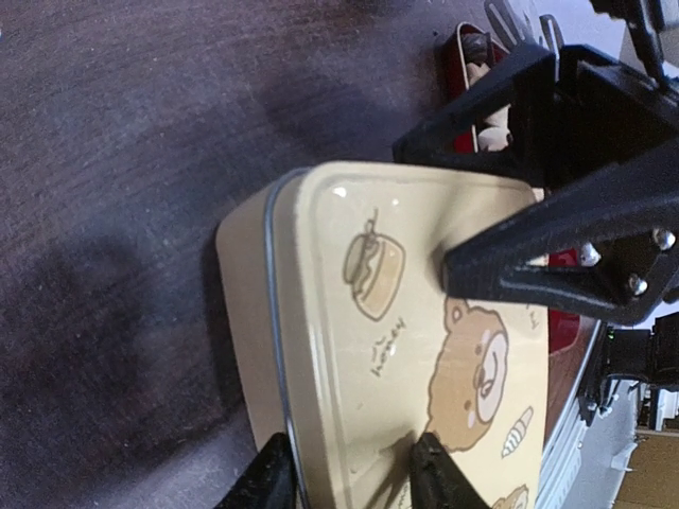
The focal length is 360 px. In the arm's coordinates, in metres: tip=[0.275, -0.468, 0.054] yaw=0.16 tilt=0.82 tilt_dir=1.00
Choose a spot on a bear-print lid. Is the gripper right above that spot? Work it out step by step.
Bear-print lid: at (389, 361)
Going straight down, the gripper lands at: (352, 450)
Offset right in the image: about 0.000 m
Offset up in the image: about 0.027 m
Image right, in the arm's axes = (cos(yaw), sin(yaw)) = (cos(0.16), sin(0.16)) = (0.987, 0.159)
Image up, in the arm's axes = (-sin(yaw), cos(yaw)) = (-0.159, 0.987)
Move = offset right * image right + offset up * image up = 0.000 * (0.987, 0.159) + 0.027 * (-0.159, 0.987) = (-0.004, 0.027) m
Target = tip + move = (0.275, -0.468) + (-0.004, 0.027) = (0.271, -0.441) m
Length of the move = sqrt((-0.004)^2 + 0.027^2) = 0.027 m
Lined up (within 0.02 m)? 0.027 >= 0.02, so no
